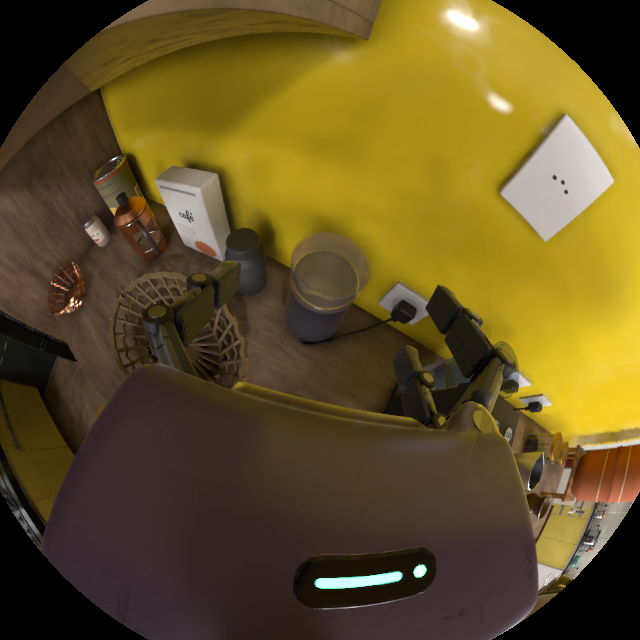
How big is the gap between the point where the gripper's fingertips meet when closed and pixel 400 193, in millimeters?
170

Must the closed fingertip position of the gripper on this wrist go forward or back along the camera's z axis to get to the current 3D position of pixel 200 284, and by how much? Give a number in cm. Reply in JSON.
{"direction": "back", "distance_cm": 4.4}

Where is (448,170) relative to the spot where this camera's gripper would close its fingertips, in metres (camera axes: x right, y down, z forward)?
(0.121, -0.137, 0.009)

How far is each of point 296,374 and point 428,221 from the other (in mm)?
333

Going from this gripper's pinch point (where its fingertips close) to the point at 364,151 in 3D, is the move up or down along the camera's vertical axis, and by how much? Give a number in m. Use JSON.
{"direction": "up", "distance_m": 0.170}

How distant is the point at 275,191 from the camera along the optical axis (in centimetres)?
29.6

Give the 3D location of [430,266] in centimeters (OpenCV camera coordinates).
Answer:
(15.7, -7.6, 27.8)

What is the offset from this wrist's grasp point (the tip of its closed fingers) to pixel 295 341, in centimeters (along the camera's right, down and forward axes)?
(-5.5, 5.4, 27.5)

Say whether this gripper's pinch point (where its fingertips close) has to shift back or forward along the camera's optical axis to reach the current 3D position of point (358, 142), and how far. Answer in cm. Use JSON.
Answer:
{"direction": "forward", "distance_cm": 3.1}

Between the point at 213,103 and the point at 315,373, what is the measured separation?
1.608ft

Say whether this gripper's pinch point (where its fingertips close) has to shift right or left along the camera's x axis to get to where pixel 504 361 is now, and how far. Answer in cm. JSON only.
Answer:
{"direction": "right", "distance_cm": 7.3}

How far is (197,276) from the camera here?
106 millimetres

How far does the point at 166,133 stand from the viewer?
9.28 inches

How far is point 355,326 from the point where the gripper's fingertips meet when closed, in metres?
0.315

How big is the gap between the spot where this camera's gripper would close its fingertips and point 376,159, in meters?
0.175

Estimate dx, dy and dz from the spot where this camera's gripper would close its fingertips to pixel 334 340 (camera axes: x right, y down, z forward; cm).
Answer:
(2.1, 5.2, 27.8)

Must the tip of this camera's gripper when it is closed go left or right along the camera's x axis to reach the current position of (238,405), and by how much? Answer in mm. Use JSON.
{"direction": "left", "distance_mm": 19}

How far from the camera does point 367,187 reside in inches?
8.87

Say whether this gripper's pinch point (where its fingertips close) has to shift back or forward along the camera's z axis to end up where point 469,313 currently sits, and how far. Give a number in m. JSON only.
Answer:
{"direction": "back", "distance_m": 0.045}

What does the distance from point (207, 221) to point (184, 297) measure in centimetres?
31.8
